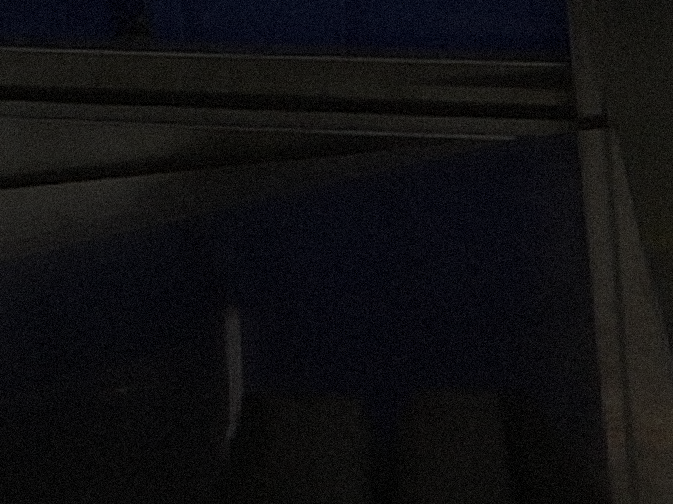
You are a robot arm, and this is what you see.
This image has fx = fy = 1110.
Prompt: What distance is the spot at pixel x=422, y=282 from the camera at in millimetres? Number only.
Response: 449

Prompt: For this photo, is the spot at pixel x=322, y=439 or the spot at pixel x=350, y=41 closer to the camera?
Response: spot at pixel x=322, y=439

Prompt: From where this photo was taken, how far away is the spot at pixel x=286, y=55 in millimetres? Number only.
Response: 616

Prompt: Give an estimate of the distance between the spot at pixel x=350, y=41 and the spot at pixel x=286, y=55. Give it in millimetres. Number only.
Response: 45

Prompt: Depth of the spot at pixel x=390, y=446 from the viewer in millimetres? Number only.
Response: 107

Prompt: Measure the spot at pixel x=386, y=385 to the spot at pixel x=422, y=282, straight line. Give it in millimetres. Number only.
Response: 73

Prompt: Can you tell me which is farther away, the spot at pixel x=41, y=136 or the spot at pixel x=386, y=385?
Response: spot at pixel x=41, y=136

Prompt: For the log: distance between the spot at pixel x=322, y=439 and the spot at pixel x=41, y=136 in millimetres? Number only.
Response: 556

